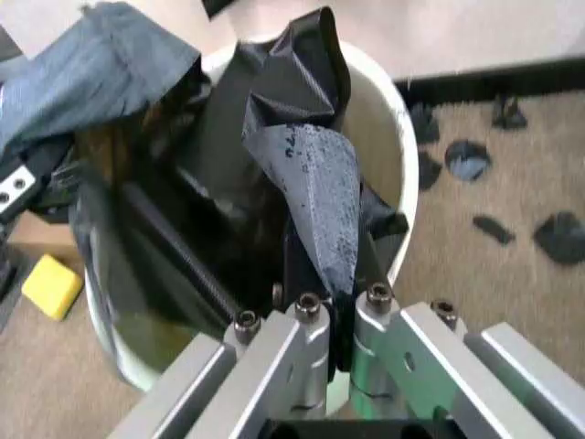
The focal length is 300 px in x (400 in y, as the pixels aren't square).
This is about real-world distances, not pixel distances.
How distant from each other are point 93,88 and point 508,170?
544mm

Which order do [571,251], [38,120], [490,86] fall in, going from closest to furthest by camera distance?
[38,120] → [571,251] → [490,86]

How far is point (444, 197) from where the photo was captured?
0.470m

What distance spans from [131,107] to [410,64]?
0.457m

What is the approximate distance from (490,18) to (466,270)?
284 millimetres

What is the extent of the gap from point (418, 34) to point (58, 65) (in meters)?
0.475

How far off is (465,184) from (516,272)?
12.1 centimetres

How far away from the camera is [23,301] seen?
595 mm

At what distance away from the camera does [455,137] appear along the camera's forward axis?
504mm

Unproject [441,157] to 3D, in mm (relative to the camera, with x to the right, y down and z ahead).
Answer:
(256, -80, 496)

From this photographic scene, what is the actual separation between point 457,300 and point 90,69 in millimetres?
450

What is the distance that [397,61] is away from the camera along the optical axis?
1.655ft

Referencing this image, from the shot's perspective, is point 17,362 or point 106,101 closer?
point 106,101

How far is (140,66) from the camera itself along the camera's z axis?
211mm

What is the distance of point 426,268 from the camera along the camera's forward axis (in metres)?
0.434

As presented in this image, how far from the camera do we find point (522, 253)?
0.410m

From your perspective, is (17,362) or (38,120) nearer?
(38,120)

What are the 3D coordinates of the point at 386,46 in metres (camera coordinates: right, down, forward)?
(0.161, -0.218, 0.491)

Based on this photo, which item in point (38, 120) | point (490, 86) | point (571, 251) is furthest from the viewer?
point (490, 86)

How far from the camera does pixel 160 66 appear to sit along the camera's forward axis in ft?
0.712

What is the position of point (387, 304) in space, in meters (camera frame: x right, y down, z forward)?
(0.030, 0.019, 0.090)

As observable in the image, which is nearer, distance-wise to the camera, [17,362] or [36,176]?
[36,176]

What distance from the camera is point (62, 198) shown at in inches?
7.84
